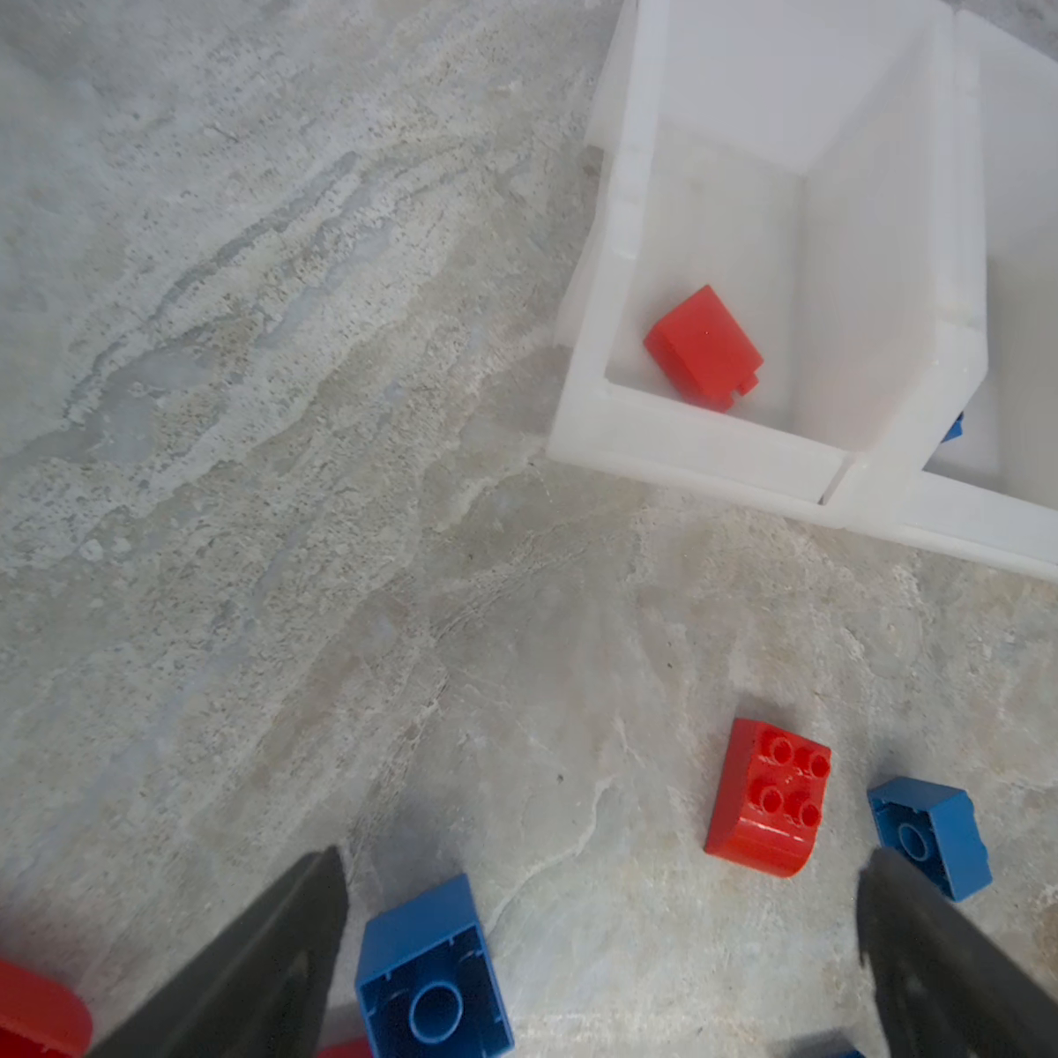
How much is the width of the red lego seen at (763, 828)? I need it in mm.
36 mm.
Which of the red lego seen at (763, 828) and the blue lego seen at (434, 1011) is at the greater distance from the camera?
The red lego.
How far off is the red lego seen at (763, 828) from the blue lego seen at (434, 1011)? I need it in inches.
5 in.
